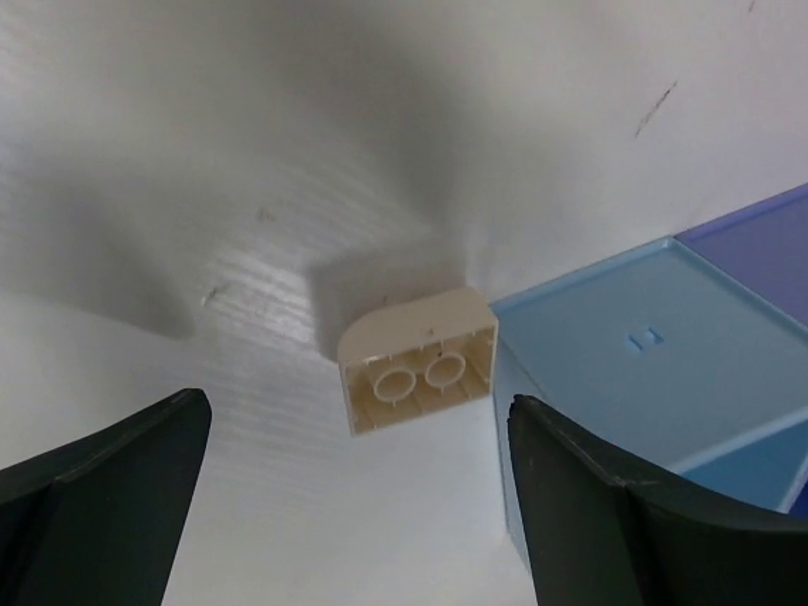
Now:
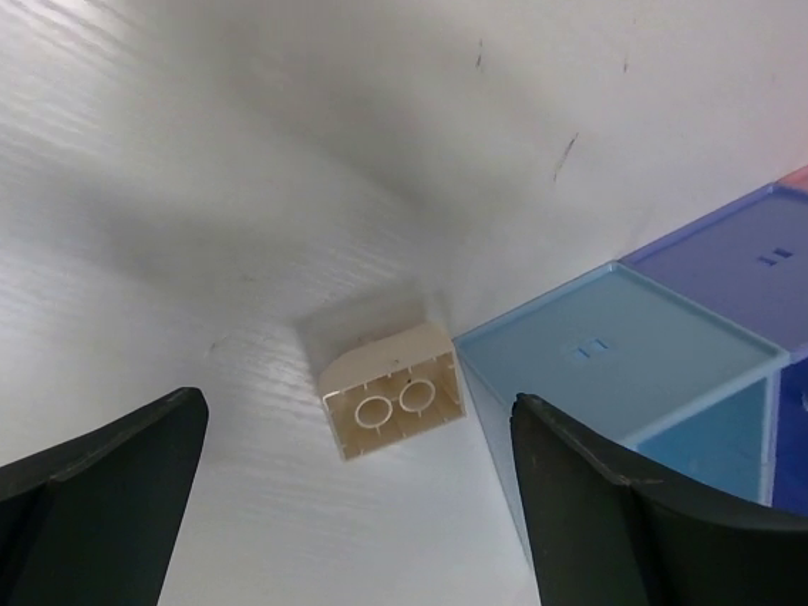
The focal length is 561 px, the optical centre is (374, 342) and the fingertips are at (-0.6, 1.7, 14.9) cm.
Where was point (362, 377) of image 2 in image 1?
[389, 347]
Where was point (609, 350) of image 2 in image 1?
[664, 343]
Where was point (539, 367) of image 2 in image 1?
[583, 353]
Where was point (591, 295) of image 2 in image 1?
[642, 273]
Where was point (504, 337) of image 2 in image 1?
[543, 311]
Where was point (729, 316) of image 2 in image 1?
[804, 320]
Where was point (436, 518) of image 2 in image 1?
[431, 489]
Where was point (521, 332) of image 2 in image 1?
[562, 307]
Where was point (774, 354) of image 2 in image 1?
out of view
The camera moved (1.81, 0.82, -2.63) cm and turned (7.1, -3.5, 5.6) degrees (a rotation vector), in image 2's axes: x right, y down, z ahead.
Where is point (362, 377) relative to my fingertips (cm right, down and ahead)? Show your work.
In image 1: (389, 347)
Lens distortion: small
Corrected for the turn = (389, 347) rotated by (-7.1, 3.5, -5.6) degrees = (428, 414)
Shift in x = 428 - 362 = 66 px
Pixels from centre = 428 - 374 = 54 px
Depth = (focal length · move right - pixels from centre · move ahead) / shift = (561 · 1.81 - 54 · (-2.63)) / 66 = (1015.41 - (-142.02)) / 66 = 1157.43 / 66 = 17.5 cm
Right of the camera = (x - centre x) · depth / focal length = (362 - 374) · 17.5 / 561 = -0.4 cm
Down from the camera = (y - centre y) · depth / focal length = (377 - 342) · 17.5 / 561 = 1.1 cm
From the fingertips = (right, down, depth) - fingertips = (-0.4, 1.1, 17.5) - (-0.6, 1.7, 14.9) = (0.2, -0.6, 2.6) cm
Between the fingers? no
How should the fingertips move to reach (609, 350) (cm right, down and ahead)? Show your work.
In image 1: (664, 343)
Lens distortion: small
Corrected for the turn = (664, 343) rotated by (-7.1, 3.5, -5.6) degrees = (713, 383)
Shift in x = 713 - 609 = 104 px
Pixels from centre = 713 - 374 = 339 px
Depth = (focal length · move right - pixels from centre · move ahead) / shift = (561 · 1.81 - 339 · (-2.63)) / 104 = (1015.41 - (-891.57)) / 104 = 1906.98 / 104 = 18.3 cm
Right of the camera = (x - centre x) · depth / focal length = (609 - 374) · 18.3 / 561 = 7.7 cm
Down from the camera = (y - centre y) · depth / focal length = (350 - 342) · 18.3 / 561 = 0.3 cm
From the fingertips = (right, down, depth) - fingertips = (7.7, 0.3, 18.3) - (-0.6, 1.7, 14.9) = (8.3, -1.4, 3.4) cm
Between the fingers? no
